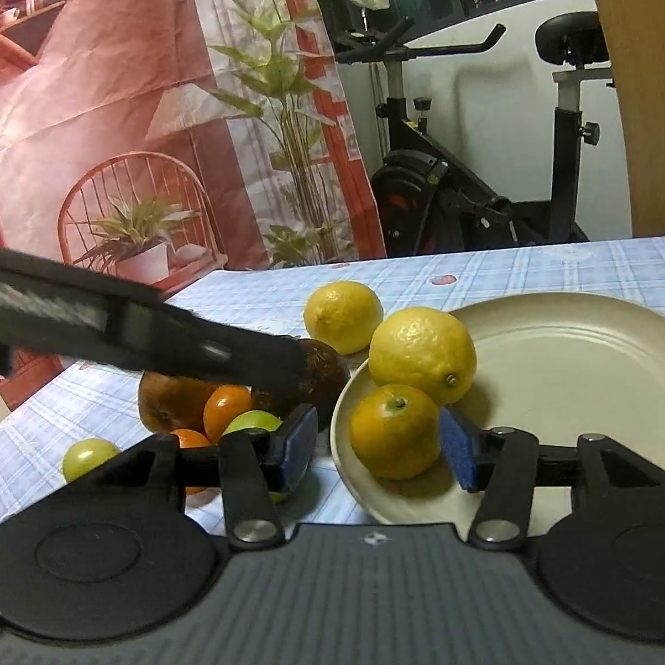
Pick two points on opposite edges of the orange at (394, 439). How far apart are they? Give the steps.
Real size ≈ 4.4 cm
Edge pixels: (393, 384), (395, 481)
Size in pixels = sqrt((395 - 393)^2 + (481 - 384)^2) = 97 px
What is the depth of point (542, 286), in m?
0.338
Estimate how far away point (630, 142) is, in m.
0.450
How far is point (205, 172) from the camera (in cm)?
96.3
